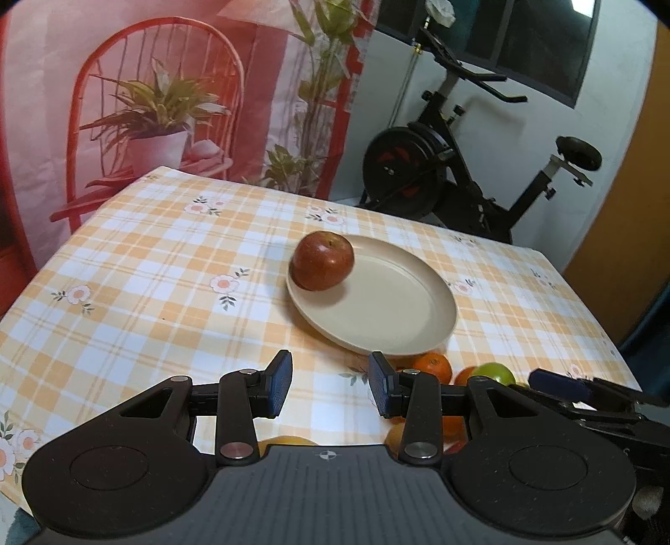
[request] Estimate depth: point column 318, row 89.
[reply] 80.8 cm
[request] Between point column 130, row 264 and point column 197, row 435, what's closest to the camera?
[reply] Point column 197, row 435
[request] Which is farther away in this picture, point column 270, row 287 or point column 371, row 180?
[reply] Point column 371, row 180
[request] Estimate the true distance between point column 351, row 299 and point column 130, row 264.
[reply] 25.9 cm
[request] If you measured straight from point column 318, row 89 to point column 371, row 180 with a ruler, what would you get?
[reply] 79.3 cm
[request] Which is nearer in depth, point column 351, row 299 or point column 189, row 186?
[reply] Point column 351, row 299
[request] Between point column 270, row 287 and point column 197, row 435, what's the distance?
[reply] 18.1 cm
